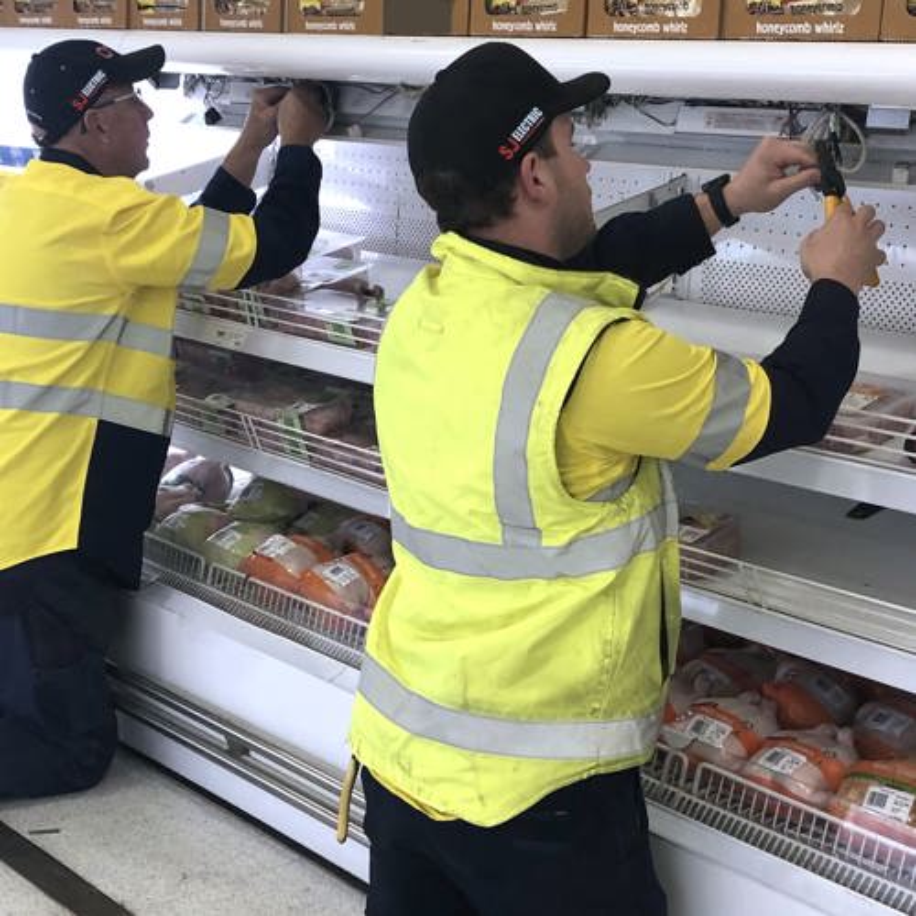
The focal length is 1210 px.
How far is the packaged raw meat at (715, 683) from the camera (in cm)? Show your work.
Opposite edges: (669, 689), (776, 665)
Actual span ≈ 18.5 cm
Apparent span = sqrt((776 - 669)^2 + (689 - 665)^2) = 110 px
Distance from the camera = focal length * actual span / apparent span = 1210 * 18.5 / 110 = 203.5 cm
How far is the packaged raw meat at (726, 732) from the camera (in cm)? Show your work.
Opposite edges: (661, 731), (777, 731)
Actual span ≈ 17.8 cm
Apparent span = 777 - 661 = 116 px
Distance from the camera = focal length * actual span / apparent span = 1210 * 17.8 / 116 = 185.7 cm
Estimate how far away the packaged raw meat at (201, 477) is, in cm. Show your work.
Opposite edges: (165, 472), (229, 495)
Actual span ≈ 17.1 cm
Apparent span = sqrt((229 - 165)^2 + (495 - 472)^2) = 68 px
Distance from the camera = focal length * actual span / apparent span = 1210 * 17.1 / 68 = 304.3 cm
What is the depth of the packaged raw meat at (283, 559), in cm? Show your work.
Opposite edges: (243, 570), (333, 555)
Actual span ≈ 18.7 cm
Apparent span = sqrt((333 - 243)^2 + (570 - 555)^2) = 91 px
Distance from the camera = focal length * actual span / apparent span = 1210 * 18.7 / 91 = 248.6 cm
